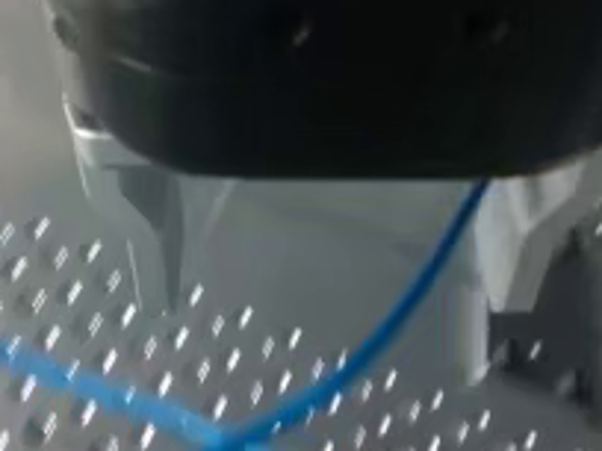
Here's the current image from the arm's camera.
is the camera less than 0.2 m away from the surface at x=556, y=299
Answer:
no
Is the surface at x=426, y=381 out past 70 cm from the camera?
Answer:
no
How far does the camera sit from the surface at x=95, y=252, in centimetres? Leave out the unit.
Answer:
31.6
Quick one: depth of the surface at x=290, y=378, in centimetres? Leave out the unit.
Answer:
31.6
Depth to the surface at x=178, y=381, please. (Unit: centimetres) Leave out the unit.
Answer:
29.6
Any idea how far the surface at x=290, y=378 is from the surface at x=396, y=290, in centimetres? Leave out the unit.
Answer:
7.1
